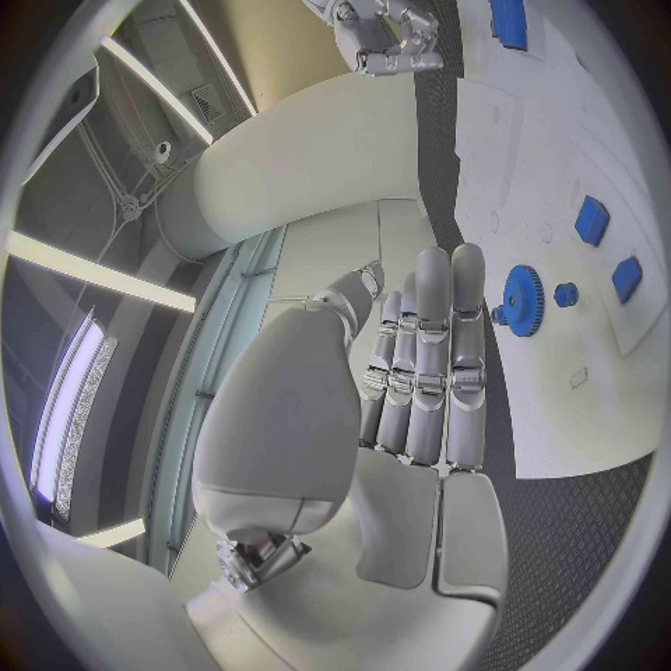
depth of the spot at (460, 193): 0.9 feet
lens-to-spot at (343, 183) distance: 3.6 feet
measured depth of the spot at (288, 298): 4.1 feet
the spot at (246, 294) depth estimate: 5.9 feet
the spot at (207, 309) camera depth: 4.7 feet
